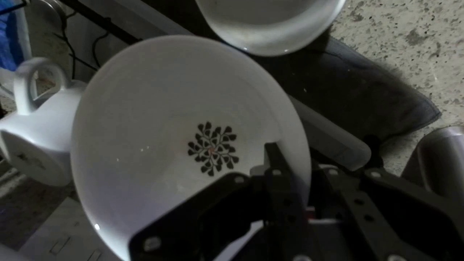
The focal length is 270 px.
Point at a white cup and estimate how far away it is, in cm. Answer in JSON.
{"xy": [43, 134], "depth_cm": 27.8}
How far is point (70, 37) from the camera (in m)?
0.303
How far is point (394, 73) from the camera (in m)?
0.280
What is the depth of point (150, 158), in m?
0.197
